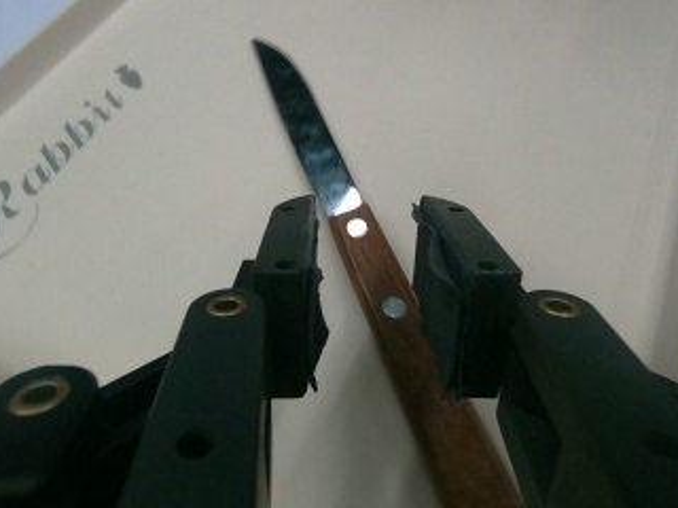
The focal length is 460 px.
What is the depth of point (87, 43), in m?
0.217
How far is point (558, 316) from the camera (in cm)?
7.3
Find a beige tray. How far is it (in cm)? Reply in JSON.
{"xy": [543, 111], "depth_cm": 16.4}
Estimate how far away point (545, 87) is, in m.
0.169
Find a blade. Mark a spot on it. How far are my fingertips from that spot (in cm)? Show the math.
Where the fingertips would meet: pixel (377, 262), depth ≈ 11.2 cm
Blade: pixel (308, 130), depth ≈ 16.9 cm
Forward = object depth − fingertip depth = 16.9 − 11.2 = 5.7 cm
Right of the fingertips ≈ -2.0 cm
Down from the fingertips ≈ -4.7 cm
Straight-line distance = √(forward² + right² + down²) = √(5.7² + (-2.0)² + (-4.7)²) = 7.7 cm
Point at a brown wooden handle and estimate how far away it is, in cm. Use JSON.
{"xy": [469, 470], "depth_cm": 9.3}
